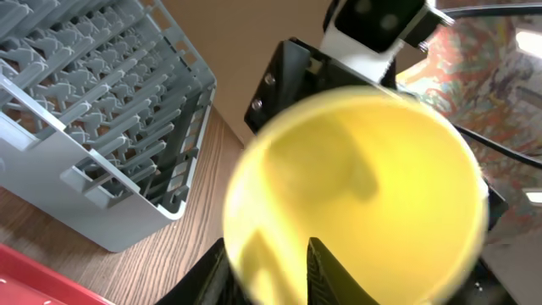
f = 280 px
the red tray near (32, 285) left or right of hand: left
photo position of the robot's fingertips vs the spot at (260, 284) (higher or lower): higher
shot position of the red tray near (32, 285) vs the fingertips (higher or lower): lower
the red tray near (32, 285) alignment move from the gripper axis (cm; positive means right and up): (-22.5, -15.2)
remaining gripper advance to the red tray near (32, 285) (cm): 10.5
